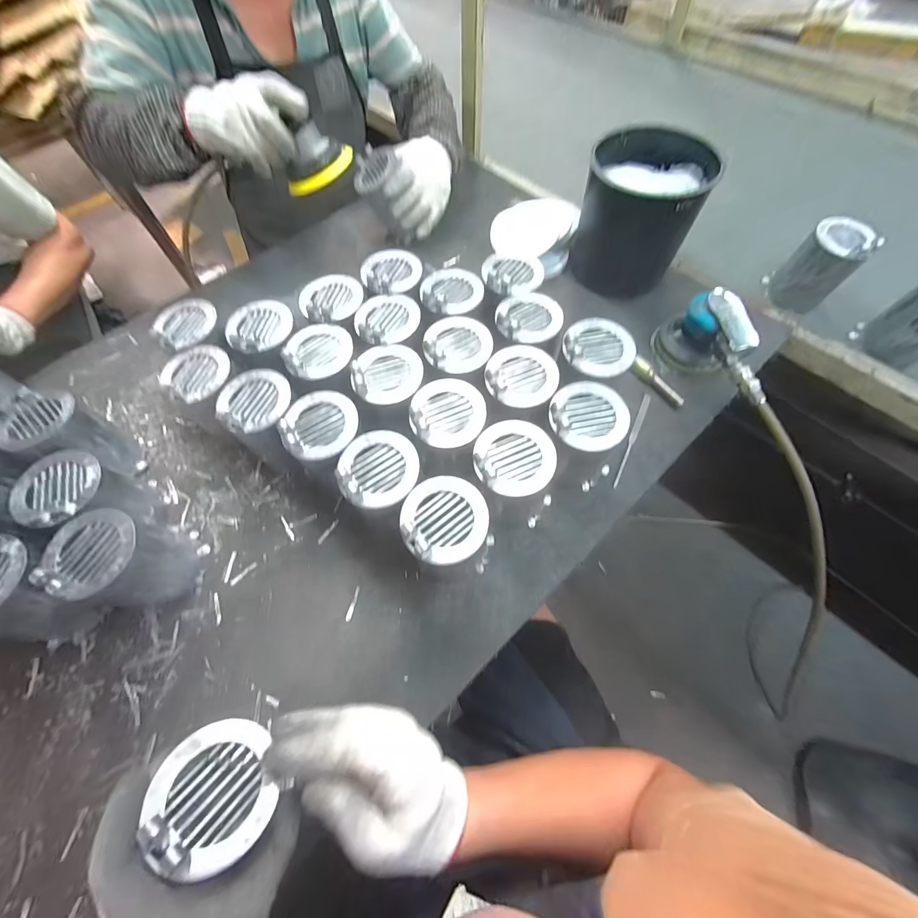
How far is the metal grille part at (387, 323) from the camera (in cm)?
51.2
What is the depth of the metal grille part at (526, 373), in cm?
47.0
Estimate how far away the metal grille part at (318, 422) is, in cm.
44.8
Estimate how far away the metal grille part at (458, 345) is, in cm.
49.2
